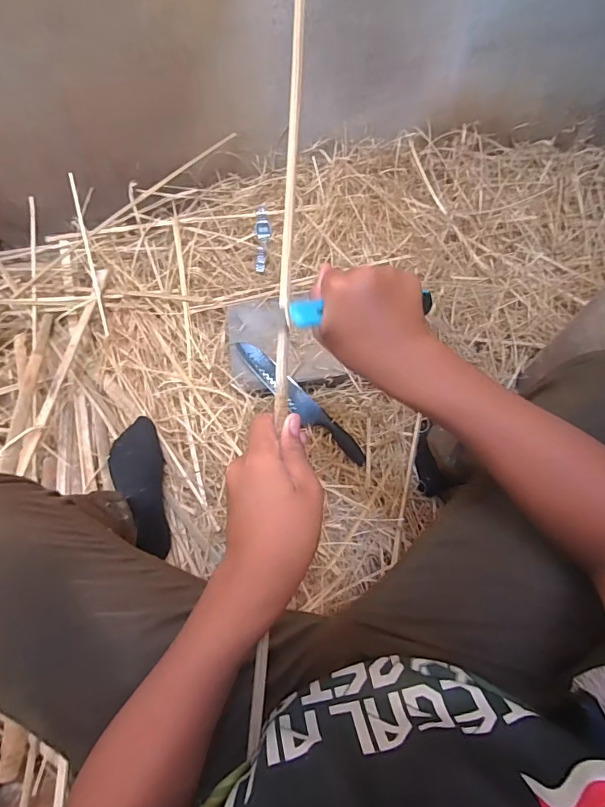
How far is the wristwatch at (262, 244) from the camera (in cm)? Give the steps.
Edges: (263, 206), (263, 274)
Real span across the view: about 14.3 cm
Apparent span = 274 - 206 = 68 px
Focal length: about 440 px
Depth = focal length * real span / apparent span = 440 * 14.3 / 68 = 92.5 cm
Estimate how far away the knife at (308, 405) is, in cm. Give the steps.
Edges: (236, 343), (362, 466)
Real span across the view: about 31.8 cm
Apparent span = sqrt((362 - 236)^2 + (466 - 343)^2) = 176 px
Depth = focal length * real span / apparent span = 440 * 31.8 / 176 = 79.5 cm
